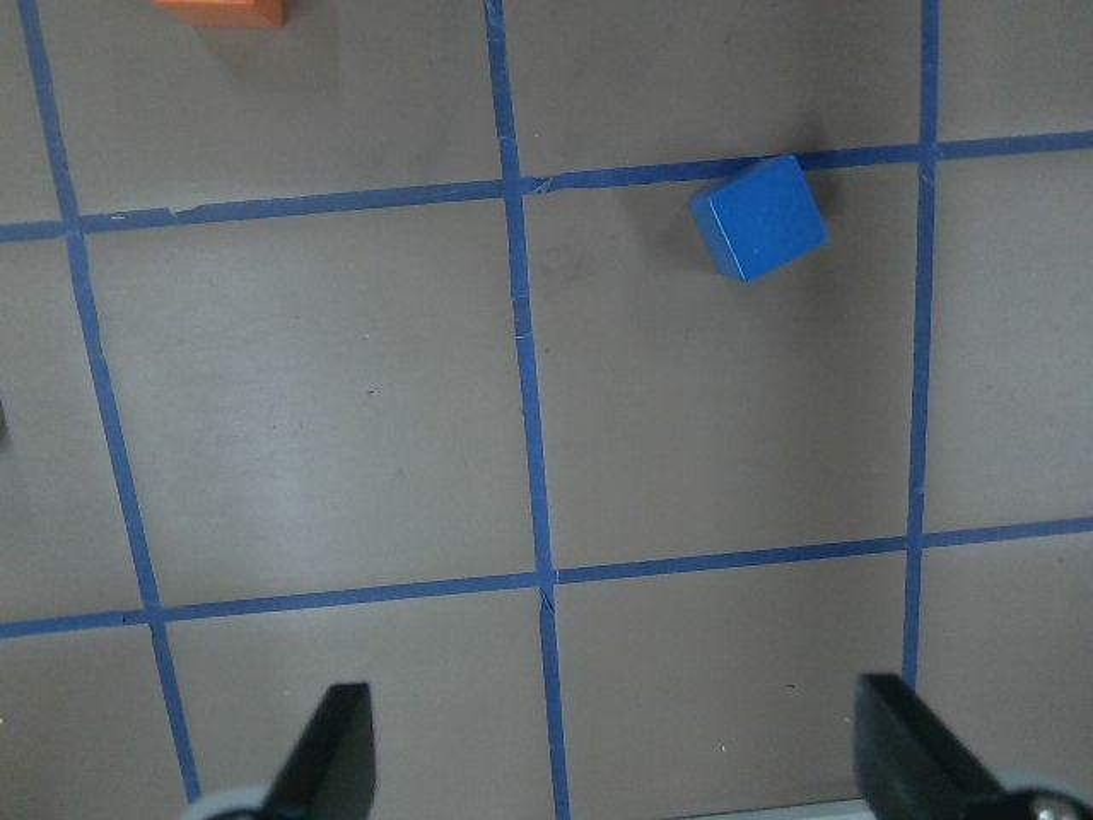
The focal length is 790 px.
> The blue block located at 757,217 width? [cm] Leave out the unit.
5.7
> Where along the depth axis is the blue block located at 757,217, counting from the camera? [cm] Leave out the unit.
40.4
